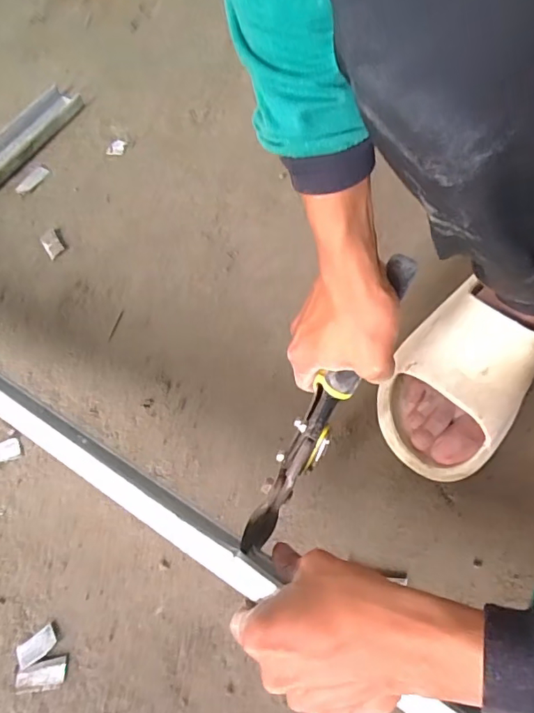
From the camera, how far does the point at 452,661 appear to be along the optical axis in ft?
0.830

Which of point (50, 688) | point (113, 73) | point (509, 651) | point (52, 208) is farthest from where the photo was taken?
point (113, 73)

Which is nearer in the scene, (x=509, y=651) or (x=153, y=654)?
(x=509, y=651)

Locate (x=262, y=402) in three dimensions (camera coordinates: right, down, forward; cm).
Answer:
(-0.4, 4.6, 50.4)

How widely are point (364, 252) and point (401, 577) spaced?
275 mm

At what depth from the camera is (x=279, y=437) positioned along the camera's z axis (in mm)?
487

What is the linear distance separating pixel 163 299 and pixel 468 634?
42.1 cm

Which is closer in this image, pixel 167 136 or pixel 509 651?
pixel 509 651

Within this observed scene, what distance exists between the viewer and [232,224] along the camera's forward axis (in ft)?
1.931

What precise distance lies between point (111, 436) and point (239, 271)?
220 mm

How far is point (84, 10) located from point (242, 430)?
73.7 cm

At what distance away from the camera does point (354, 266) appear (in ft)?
1.024

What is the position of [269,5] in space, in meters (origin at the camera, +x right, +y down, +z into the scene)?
(0.001, -0.153, 0.223)

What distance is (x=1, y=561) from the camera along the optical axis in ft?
1.479

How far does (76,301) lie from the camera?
0.559 meters

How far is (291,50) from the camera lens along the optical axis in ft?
0.775

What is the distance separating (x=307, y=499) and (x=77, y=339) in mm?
291

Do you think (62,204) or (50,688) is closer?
(50,688)

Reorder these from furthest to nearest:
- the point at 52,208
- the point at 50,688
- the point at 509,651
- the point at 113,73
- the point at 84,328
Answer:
1. the point at 113,73
2. the point at 52,208
3. the point at 84,328
4. the point at 50,688
5. the point at 509,651

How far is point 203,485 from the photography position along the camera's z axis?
0.472 metres

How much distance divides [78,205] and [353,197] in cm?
43.9

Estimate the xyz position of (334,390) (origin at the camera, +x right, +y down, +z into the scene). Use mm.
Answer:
(47, 24, 357)

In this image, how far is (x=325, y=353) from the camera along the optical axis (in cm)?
34.6
